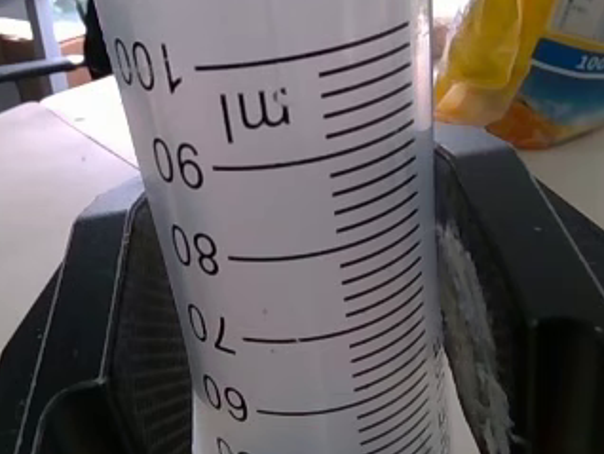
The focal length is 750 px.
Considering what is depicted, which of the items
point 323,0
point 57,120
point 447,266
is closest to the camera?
point 323,0

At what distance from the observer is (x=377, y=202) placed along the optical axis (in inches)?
2.92

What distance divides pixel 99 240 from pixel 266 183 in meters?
0.019

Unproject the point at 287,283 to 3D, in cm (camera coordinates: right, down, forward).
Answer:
(-0.2, 0.5, 7.5)

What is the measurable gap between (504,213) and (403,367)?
0.024 metres

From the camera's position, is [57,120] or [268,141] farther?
[57,120]

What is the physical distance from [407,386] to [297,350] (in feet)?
0.052

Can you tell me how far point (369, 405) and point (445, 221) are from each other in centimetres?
2.2

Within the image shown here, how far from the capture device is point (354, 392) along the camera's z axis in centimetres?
8.5

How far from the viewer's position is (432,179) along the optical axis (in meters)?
0.081

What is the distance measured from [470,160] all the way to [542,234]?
1.3 centimetres

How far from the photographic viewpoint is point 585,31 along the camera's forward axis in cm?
35.8

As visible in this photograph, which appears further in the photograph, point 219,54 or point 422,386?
point 422,386

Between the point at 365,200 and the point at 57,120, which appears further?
the point at 57,120

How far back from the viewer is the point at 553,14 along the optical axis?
1.167ft

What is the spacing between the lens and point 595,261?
68mm

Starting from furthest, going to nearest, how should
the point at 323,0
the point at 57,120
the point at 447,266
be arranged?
the point at 57,120
the point at 447,266
the point at 323,0

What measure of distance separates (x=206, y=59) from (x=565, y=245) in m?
0.036

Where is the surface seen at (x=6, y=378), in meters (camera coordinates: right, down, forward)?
(-0.025, 0.013, 0.063)

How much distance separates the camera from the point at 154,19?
0.214ft

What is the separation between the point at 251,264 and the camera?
2.93 inches

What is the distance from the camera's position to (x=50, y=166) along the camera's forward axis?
1.480 feet

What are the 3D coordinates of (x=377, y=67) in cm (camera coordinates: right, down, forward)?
(0.7, -1.5, 6.8)
